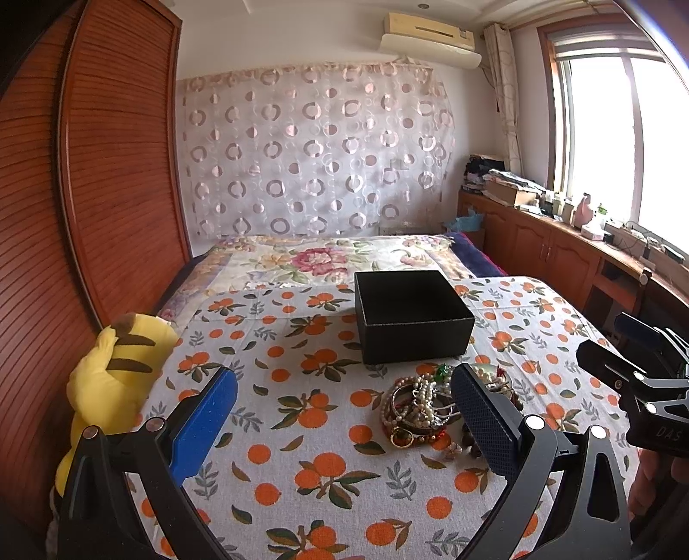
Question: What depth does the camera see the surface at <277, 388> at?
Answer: 10.4 in

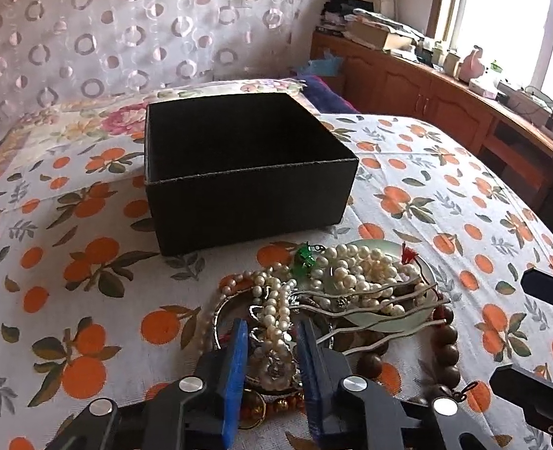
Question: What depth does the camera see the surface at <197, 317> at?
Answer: 6.0 in

